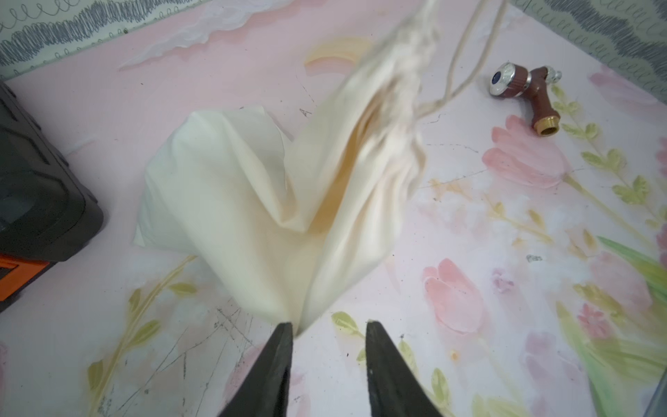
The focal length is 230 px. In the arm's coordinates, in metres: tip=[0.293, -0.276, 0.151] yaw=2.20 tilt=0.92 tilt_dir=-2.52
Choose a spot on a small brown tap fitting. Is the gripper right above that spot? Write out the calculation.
Small brown tap fitting: at (512, 81)
Going straight down, the gripper lands at: (327, 327)
Gap right in the image: about 0.247 m
Gap up in the image: about 0.274 m
Image right, in the arm's axes = (cos(yaw), sin(yaw)) = (cos(2.20), sin(2.20)) = (-0.589, 0.808)
Image up, in the arm's axes = (-sin(yaw), cos(yaw)) = (-0.808, -0.589)
Move = gap right * image right + gap up * image up = 0.247 * (-0.589, 0.808) + 0.274 * (-0.808, -0.589) = (-0.367, 0.038) m
New position = tip + move = (0.293, -0.276) + (-0.367, 0.038) = (-0.074, -0.238) m
Distance to move = sqrt((-0.367)^2 + 0.038^2) = 0.369 m
Lined up (within 0.02 m)? 0.369 >= 0.02, so no
